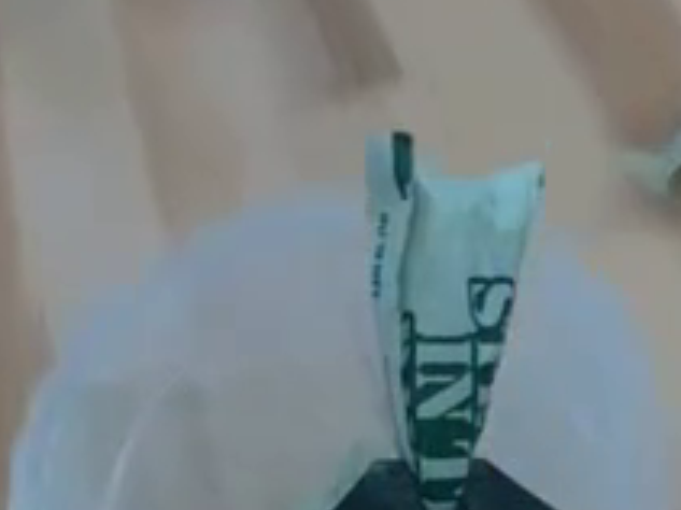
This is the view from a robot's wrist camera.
| the point at (601, 185) depth | 30.2 cm |
| the point at (272, 69) depth value | 35.9 cm |
| the point at (282, 140) z-depth | 33.7 cm |
